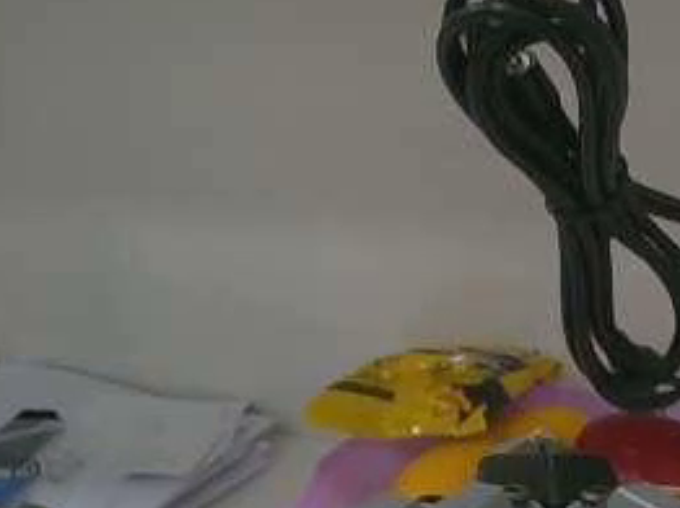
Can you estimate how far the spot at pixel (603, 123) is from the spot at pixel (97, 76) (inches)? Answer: 18.3 in or so.
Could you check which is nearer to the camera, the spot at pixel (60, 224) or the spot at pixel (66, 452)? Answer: The spot at pixel (66, 452), it seems.
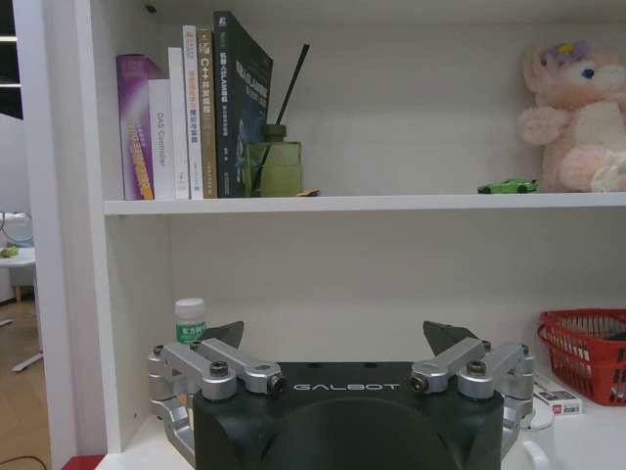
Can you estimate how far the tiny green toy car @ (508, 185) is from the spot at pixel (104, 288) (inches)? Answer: 22.6 in or so.
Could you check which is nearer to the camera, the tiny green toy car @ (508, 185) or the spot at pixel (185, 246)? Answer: The tiny green toy car @ (508, 185), it seems.
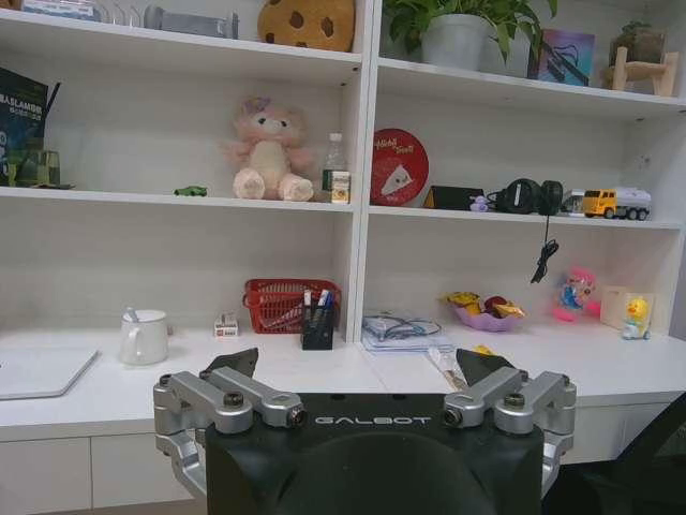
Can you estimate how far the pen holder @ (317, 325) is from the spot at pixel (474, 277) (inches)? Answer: 25.0 in or so.
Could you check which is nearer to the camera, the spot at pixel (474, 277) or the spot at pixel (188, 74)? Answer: The spot at pixel (188, 74), it seems.
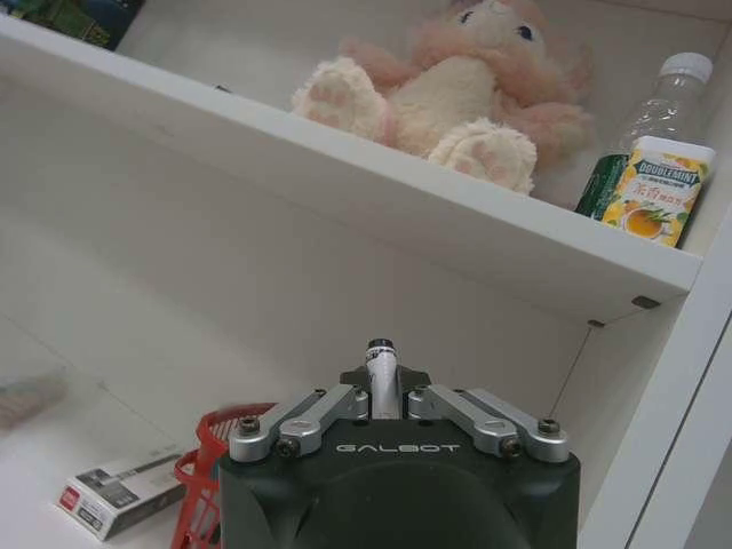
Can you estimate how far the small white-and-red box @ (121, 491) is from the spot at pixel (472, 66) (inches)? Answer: 18.7 in or so.
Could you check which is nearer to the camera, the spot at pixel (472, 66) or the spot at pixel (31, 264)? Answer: The spot at pixel (472, 66), it seems.
